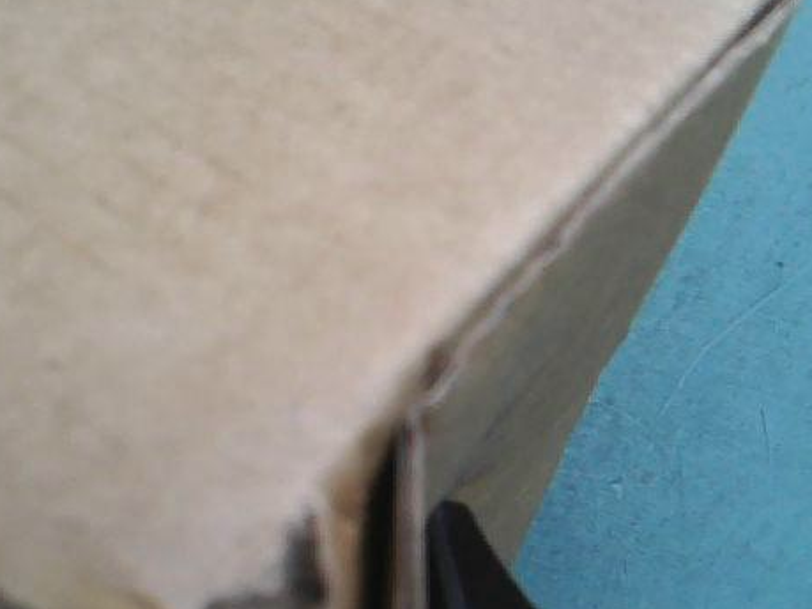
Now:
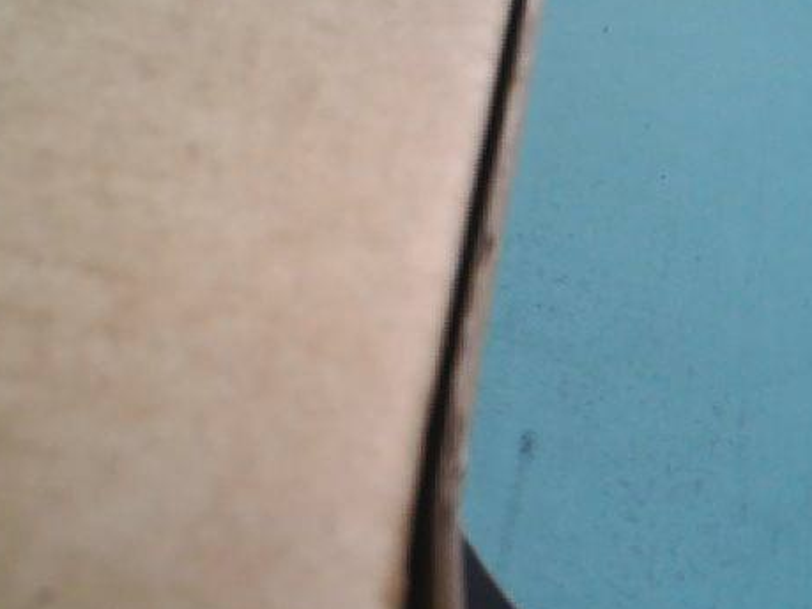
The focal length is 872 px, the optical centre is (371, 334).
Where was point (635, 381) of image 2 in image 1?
out of view
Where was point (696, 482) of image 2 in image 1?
out of view
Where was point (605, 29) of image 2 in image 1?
out of view
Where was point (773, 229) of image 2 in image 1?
out of view
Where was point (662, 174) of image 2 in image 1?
out of view
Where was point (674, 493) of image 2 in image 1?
out of view
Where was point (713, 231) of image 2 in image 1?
out of view
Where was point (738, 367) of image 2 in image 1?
out of view
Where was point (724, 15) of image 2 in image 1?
out of view
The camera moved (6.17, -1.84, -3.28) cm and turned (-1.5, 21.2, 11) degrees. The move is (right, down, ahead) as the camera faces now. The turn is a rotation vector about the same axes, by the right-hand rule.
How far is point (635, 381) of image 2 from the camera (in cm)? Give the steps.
Match in image 1: out of view, so can't triangulate
Depth: about 34.2 cm
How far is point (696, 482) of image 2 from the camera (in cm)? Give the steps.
Match in image 1: out of view, so can't triangulate
Depth: about 33.0 cm
